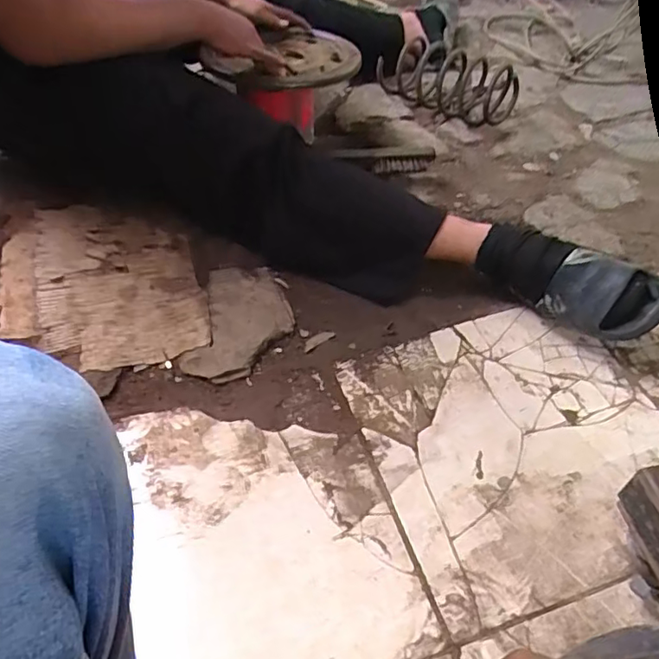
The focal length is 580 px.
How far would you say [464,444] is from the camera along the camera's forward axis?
0.76 meters

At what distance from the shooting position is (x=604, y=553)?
66.0cm

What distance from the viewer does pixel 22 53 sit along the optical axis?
759 millimetres

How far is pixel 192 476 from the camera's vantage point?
2.412 ft

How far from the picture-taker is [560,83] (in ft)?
4.38

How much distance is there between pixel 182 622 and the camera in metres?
0.61

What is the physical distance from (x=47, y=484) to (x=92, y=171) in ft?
2.98

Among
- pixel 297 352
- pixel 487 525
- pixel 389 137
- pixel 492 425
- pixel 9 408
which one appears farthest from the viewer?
pixel 389 137

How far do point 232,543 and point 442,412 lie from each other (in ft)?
1.05

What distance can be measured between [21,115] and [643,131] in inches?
45.44

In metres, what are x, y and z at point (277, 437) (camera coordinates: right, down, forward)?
(-0.069, 0.142, 0.768)

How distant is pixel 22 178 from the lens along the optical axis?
1.07 meters

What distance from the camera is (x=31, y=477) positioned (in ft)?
0.67

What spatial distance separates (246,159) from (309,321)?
11.50 inches

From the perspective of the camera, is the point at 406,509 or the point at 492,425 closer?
the point at 406,509

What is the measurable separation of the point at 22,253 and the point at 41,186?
0.545 ft

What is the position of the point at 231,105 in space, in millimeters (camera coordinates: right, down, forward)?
(-147, -335, 867)

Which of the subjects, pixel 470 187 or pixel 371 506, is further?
pixel 470 187

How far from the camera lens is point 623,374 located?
822mm

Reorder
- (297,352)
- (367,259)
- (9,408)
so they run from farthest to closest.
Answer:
1. (367,259)
2. (297,352)
3. (9,408)

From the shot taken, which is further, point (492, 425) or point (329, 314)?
point (329, 314)

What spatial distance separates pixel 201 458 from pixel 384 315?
1.133 feet

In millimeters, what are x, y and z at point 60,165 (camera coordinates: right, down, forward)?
(-459, -279, 988)
